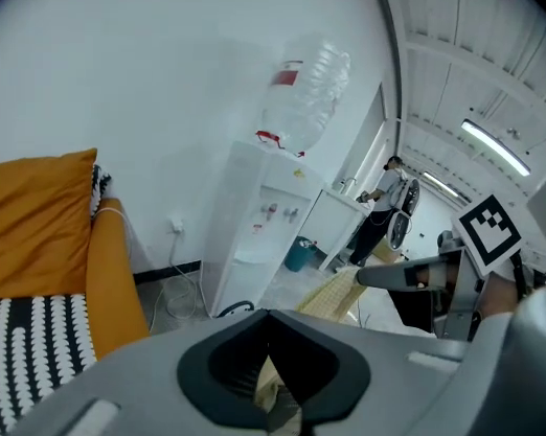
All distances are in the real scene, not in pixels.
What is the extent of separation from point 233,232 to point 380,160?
4358mm

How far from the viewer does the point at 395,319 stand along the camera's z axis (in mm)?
1383

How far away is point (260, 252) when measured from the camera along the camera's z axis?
63.5 centimetres

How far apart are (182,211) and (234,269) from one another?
370 mm

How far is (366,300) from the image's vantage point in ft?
4.924

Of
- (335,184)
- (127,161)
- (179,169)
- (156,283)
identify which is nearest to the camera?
(127,161)

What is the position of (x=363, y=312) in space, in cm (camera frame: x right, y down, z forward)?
(90.8, 91.2, 129.3)

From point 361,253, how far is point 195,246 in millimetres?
1847

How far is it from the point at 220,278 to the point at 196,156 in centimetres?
51.8

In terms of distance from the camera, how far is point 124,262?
26.0 cm

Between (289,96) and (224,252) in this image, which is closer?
(289,96)

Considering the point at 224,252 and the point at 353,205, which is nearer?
the point at 224,252

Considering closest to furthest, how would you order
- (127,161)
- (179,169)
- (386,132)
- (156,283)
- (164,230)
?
1. (127,161)
2. (179,169)
3. (164,230)
4. (156,283)
5. (386,132)

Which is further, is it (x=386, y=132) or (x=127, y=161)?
(x=386, y=132)

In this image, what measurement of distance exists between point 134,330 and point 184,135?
2.039ft

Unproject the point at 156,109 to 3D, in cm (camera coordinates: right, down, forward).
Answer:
(-38.1, -37.4, 40.4)

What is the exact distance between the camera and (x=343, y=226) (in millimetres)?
1509

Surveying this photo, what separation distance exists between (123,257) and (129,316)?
15.5cm

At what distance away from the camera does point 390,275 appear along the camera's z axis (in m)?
0.146

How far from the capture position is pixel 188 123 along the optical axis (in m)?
0.511

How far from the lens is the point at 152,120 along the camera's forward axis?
414 millimetres

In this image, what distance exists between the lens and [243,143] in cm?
53.9

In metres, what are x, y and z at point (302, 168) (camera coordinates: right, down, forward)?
(0.097, -0.161, 0.509)
